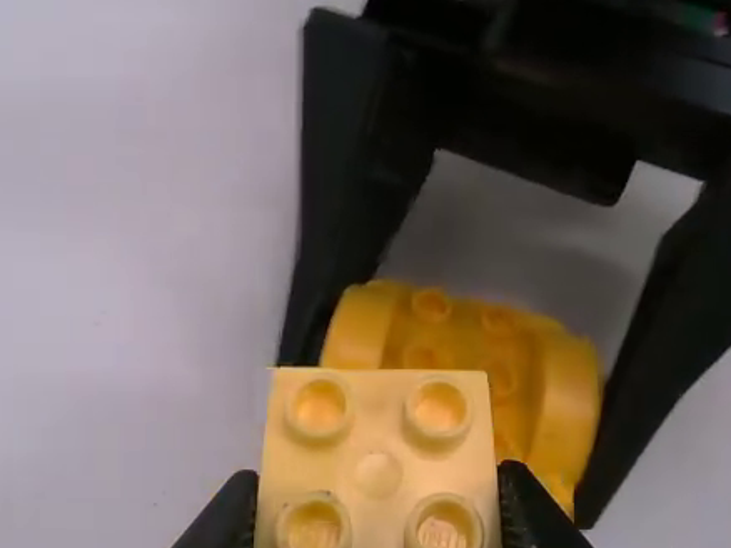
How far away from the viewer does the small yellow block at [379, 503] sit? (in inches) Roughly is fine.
Approx. 3 in.

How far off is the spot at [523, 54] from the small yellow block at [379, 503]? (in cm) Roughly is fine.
Approx. 8 cm.

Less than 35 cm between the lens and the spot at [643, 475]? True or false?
True.

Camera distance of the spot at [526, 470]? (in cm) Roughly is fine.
Approx. 9 cm.

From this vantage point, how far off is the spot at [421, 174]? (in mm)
Approx. 162 mm.

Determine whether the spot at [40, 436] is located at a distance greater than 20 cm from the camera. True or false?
False.

